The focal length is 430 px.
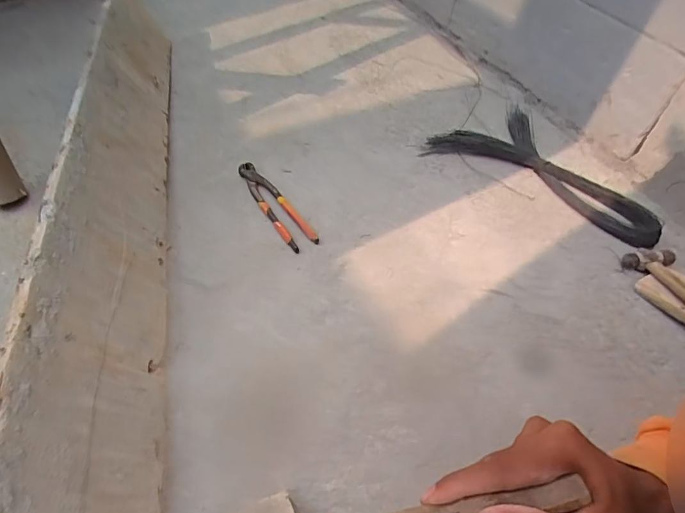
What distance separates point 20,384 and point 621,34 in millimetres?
1025

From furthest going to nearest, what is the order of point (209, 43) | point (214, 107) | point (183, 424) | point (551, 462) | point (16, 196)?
1. point (209, 43)
2. point (214, 107)
3. point (16, 196)
4. point (183, 424)
5. point (551, 462)

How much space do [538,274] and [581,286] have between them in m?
0.072

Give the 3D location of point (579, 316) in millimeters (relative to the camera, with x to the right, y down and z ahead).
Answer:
(342, 88, 622)

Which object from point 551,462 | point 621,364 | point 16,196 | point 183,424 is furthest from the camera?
point 16,196

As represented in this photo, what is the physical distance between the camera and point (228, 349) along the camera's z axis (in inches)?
22.00

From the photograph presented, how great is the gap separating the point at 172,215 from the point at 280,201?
17.7cm

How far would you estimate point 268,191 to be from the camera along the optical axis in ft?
2.422

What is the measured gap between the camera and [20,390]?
0.329 meters

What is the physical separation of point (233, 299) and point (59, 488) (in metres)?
0.312

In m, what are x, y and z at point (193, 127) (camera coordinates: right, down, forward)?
(-0.304, -0.262, 0.874)

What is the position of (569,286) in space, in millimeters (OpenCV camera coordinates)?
(351, 46, 665)

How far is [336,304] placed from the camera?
0.608m

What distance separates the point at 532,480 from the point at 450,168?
64.4cm

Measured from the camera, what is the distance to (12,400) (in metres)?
0.321

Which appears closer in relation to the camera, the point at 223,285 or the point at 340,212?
the point at 223,285

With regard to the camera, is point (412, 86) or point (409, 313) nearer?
point (409, 313)

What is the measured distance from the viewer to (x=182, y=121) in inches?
34.38

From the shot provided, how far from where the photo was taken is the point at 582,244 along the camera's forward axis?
713 mm

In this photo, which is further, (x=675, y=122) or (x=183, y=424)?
(x=675, y=122)

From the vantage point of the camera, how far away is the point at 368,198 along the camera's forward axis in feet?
2.477

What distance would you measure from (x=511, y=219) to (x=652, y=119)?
0.300 metres

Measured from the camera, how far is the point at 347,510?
1.470 ft
